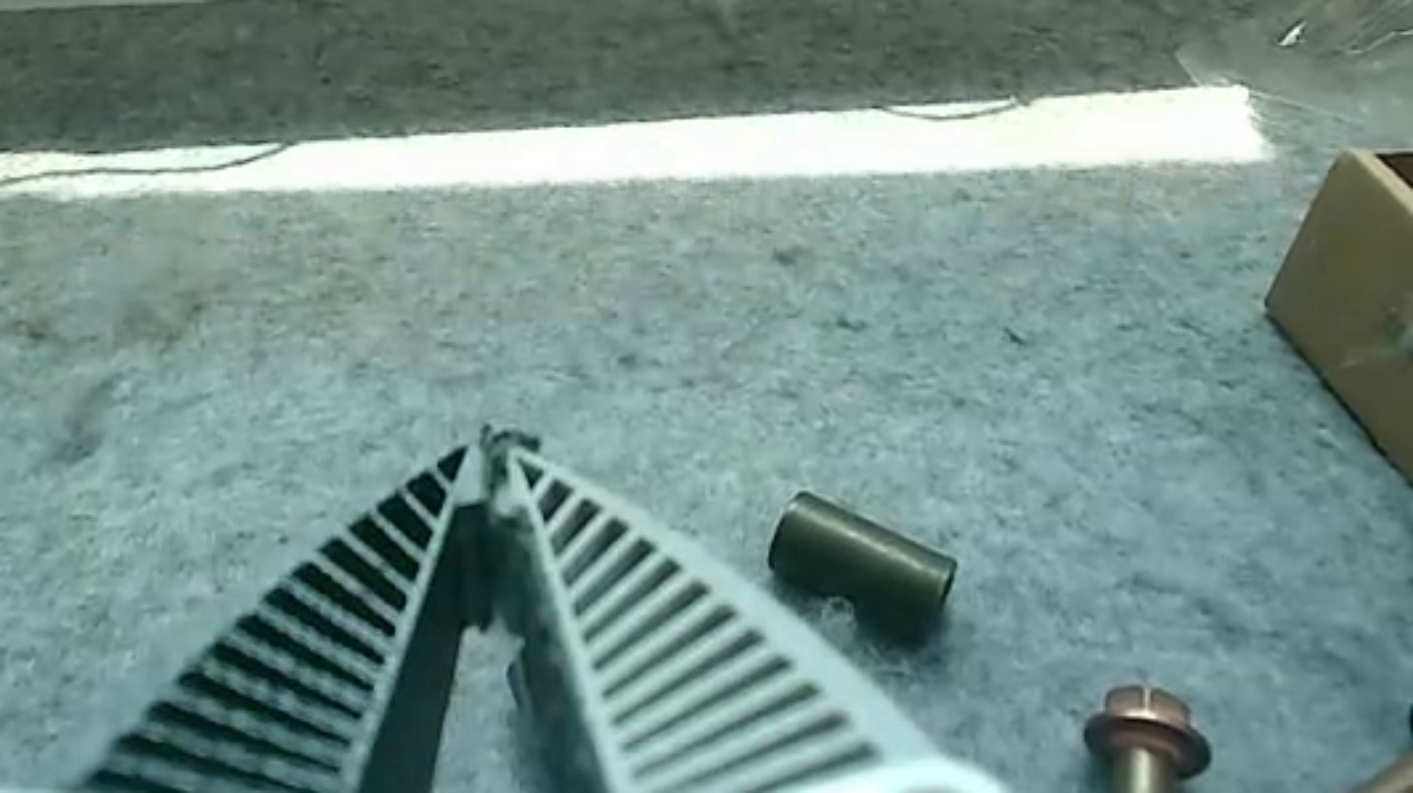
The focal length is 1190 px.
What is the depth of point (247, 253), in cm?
33.5
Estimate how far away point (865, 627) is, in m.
0.24
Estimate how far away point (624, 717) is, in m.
0.09
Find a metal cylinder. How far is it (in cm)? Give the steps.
Position in the image: (833, 552)
Edges: (775, 528), (942, 604)
Apparent size = √((942 − 775)² + (604 − 528)²) = 183 px
Real size ≈ 3.5 cm
Depth = focal length × real size / apparent size = 1190 × 3.5 / 183 = 22.8 cm
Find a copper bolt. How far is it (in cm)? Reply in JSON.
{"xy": [1151, 741], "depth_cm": 21.1}
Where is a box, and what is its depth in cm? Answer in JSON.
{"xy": [1340, 301], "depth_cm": 28.8}
